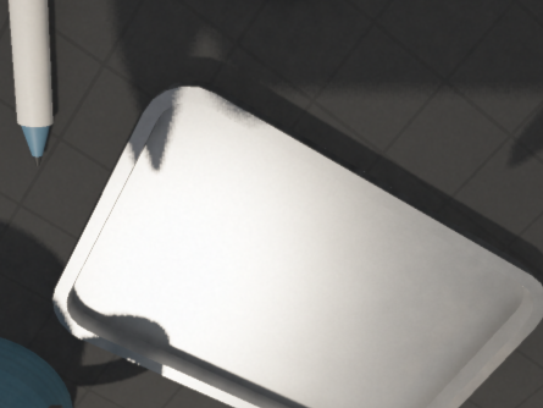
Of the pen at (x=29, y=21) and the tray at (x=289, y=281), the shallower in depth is the pen.
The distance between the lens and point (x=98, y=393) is twenty-two centimetres.
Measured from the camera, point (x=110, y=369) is twenty-two centimetres away.
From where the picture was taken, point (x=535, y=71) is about seventeen centimetres away.
